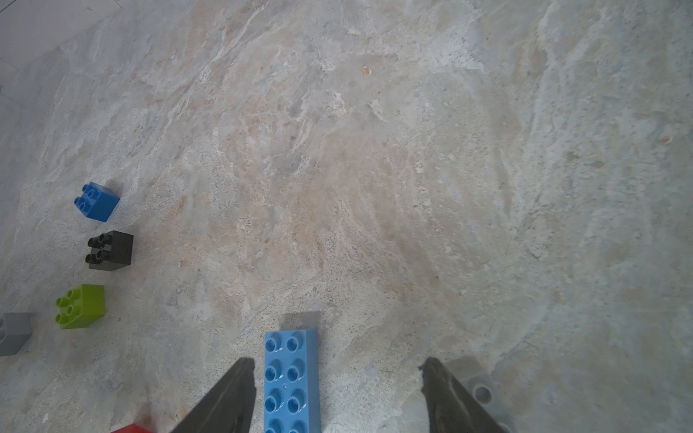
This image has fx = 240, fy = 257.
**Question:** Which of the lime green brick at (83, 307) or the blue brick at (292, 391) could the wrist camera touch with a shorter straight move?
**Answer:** the blue brick

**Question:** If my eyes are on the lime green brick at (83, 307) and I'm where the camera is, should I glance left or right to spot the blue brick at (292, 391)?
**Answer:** right

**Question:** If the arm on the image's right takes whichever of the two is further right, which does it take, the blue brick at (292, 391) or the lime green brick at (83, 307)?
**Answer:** the blue brick

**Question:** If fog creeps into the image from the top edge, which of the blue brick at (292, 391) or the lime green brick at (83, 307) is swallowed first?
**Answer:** the lime green brick

